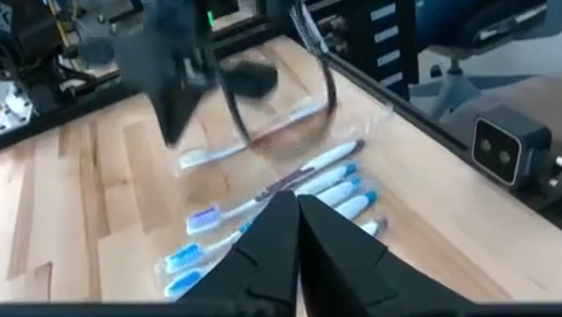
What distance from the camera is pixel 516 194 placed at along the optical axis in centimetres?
35.7

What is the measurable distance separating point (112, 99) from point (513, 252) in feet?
1.749

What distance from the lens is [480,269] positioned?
32.3 cm

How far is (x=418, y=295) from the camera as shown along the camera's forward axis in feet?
0.202

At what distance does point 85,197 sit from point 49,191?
2.09 inches

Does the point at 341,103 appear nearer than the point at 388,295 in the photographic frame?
No

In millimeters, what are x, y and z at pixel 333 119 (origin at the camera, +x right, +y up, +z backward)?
(58, 44, -499)

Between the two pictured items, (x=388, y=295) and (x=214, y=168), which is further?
(x=214, y=168)

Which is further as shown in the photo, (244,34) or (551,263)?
(244,34)

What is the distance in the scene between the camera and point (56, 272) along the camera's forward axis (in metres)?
0.387

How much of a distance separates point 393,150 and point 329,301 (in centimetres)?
37.7

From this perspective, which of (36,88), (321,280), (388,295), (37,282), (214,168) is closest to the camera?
(388,295)

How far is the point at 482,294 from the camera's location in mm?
308

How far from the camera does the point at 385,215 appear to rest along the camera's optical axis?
0.377m

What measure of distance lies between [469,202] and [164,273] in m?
0.257

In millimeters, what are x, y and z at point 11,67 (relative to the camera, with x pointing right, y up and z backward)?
(-344, 115, -535)

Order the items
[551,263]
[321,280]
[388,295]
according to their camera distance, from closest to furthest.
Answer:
[388,295], [321,280], [551,263]

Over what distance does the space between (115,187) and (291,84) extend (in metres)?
0.257

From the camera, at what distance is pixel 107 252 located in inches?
15.63

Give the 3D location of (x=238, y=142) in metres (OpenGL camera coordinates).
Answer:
(-0.049, 0.018, -0.496)

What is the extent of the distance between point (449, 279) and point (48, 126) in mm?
540

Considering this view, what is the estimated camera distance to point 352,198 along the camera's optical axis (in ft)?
1.288

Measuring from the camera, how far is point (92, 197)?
466 millimetres
